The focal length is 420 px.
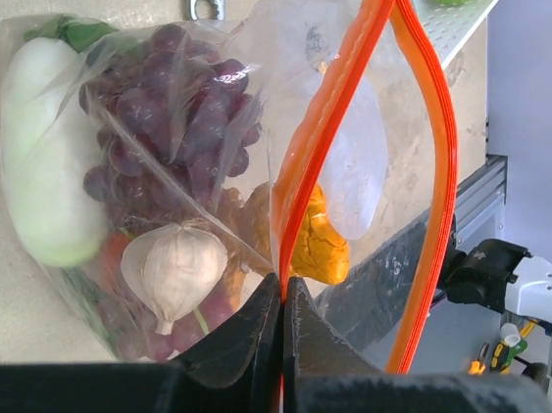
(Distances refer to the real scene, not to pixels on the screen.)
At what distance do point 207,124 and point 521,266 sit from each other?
447 mm

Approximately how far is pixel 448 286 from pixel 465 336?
1.038 feet

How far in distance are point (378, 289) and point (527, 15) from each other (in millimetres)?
483

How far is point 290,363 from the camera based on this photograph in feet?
0.249

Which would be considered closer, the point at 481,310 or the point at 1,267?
the point at 1,267

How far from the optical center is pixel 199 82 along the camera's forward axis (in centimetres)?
21.4

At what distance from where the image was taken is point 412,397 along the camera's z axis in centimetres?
3.1

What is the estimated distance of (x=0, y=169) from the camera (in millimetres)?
278

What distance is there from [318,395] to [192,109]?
194 mm

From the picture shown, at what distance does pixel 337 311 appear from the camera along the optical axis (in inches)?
20.68

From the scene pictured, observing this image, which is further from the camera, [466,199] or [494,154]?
[494,154]

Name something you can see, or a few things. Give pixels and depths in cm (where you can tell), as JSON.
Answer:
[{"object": "red-orange zipper", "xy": [327, 122]}, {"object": "white-green radish", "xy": [44, 171], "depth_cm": 23.7}, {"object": "pale bulb", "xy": [175, 263], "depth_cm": 19.4}]

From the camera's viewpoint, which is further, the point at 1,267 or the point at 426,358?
the point at 426,358

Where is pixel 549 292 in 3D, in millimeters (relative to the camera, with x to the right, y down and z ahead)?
(309, 97, 452)

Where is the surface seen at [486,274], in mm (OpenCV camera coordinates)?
(259, 84, 499)

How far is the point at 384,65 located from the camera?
1.617 feet

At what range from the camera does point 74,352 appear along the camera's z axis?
332 mm

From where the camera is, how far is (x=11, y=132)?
248 mm
